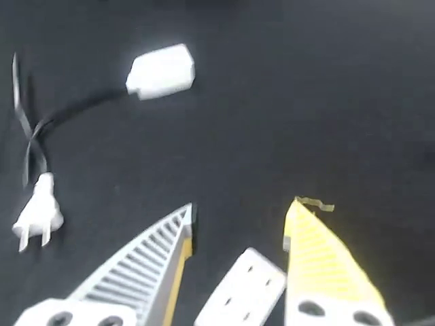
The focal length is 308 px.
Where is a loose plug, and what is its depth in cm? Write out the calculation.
Pixel: (37, 217)
Edges: (24, 206), (60, 225)
Apparent span = sqrt((60 - 24)^2 + (225 - 206)^2) = 41 px
Physical span ≈ 2.6 cm
Distance = focal length * physical span / apparent span = 308 * 2.6 / 41 = 19.5 cm
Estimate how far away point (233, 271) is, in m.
0.193
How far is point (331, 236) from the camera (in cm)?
10.2
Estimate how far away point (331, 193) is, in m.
0.237
